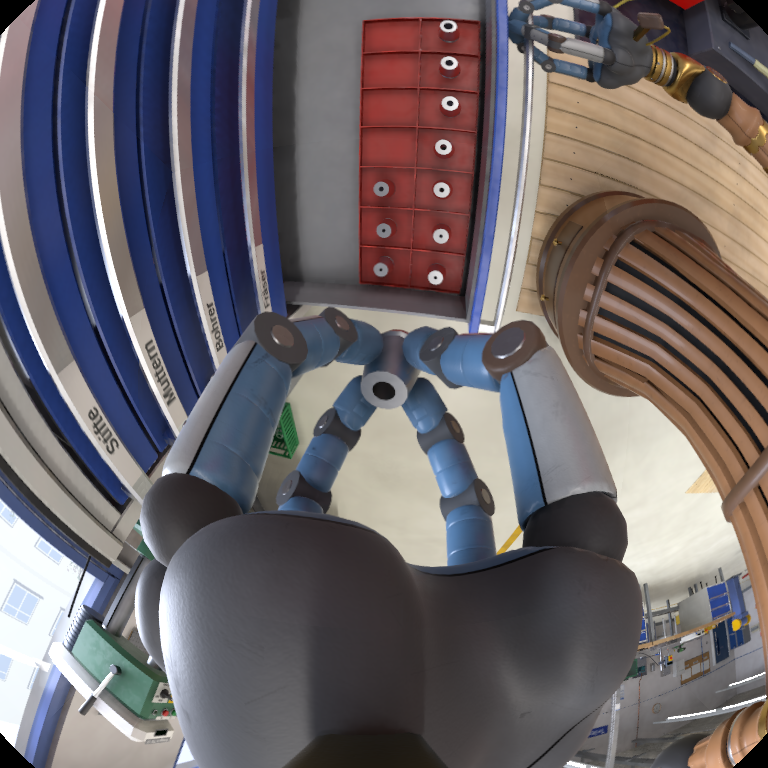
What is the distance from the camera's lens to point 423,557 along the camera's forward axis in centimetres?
231.2

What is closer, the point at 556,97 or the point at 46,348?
the point at 46,348

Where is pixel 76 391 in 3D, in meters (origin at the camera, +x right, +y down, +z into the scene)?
(-0.195, 0.005, 0.130)

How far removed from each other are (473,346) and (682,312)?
0.697 meters

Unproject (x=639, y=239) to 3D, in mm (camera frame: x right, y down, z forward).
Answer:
(573, -324, 483)

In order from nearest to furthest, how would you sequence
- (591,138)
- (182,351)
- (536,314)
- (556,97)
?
(182,351) → (556,97) → (591,138) → (536,314)

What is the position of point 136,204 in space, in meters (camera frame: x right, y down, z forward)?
(-0.203, -0.147, 0.169)

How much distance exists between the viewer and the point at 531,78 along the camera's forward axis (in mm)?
219

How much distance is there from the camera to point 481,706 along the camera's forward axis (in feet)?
0.085

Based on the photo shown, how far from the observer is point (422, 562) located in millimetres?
2388

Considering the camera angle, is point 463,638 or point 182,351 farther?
point 182,351

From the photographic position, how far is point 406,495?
1767 millimetres

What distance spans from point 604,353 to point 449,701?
2.767ft

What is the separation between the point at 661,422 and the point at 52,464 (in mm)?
1851

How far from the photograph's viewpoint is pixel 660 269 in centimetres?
45.8

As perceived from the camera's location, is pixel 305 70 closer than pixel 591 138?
Yes

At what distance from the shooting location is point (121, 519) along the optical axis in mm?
193

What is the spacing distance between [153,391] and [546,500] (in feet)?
0.881

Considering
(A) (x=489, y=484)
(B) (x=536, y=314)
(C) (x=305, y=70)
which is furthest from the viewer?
(A) (x=489, y=484)

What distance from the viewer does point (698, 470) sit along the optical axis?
118.9cm

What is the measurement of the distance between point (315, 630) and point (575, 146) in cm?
109.1

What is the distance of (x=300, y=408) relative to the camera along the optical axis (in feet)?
4.923

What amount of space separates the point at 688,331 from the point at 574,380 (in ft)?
2.181
